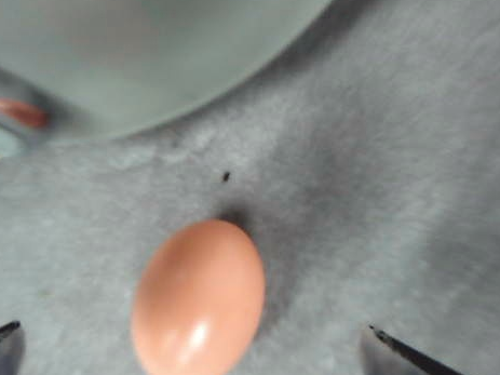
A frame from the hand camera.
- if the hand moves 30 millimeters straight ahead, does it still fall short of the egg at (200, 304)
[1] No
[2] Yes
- 1
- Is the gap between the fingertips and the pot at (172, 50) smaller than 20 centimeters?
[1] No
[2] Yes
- 2
